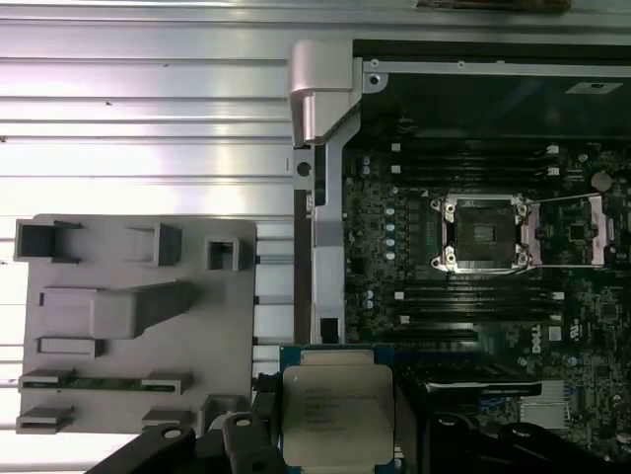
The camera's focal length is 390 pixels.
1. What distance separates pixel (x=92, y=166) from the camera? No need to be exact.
Approximately 0.38 metres
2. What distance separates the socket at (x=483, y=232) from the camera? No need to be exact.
Approximately 0.37 metres
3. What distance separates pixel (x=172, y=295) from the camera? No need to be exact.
Approximately 0.33 metres
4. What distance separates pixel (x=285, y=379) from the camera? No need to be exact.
Approximately 0.14 metres
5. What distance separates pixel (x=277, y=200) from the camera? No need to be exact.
Approximately 0.39 metres
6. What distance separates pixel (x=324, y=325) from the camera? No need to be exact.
Approximately 0.22 metres
